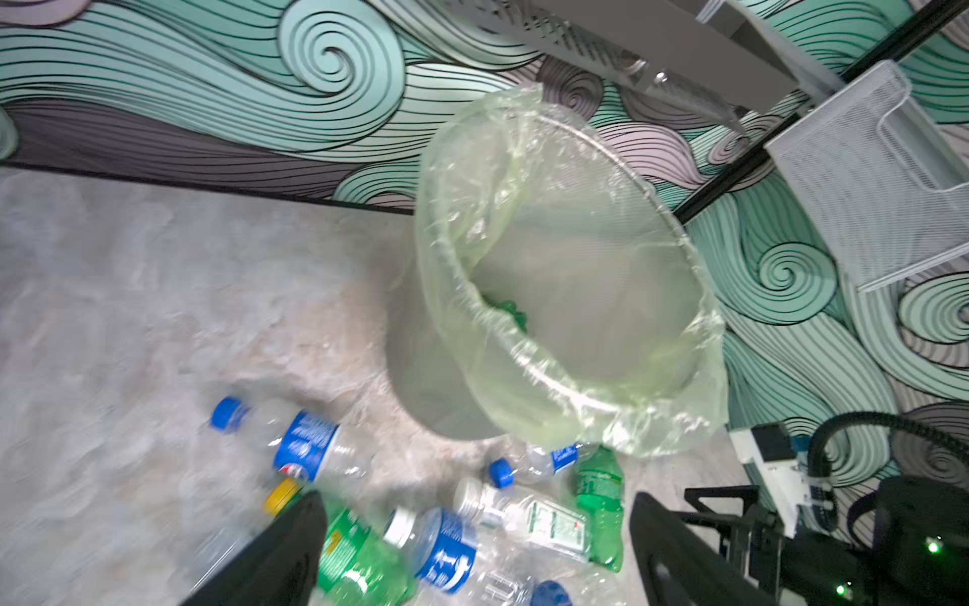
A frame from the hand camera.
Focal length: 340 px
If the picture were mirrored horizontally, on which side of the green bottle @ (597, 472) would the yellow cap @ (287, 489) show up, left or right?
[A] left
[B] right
[B]
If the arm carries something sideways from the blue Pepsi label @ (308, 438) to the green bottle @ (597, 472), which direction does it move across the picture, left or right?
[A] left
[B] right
[B]
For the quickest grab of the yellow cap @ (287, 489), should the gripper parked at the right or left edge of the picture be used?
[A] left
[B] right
[A]
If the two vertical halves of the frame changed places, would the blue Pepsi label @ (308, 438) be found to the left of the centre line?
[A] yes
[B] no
[B]
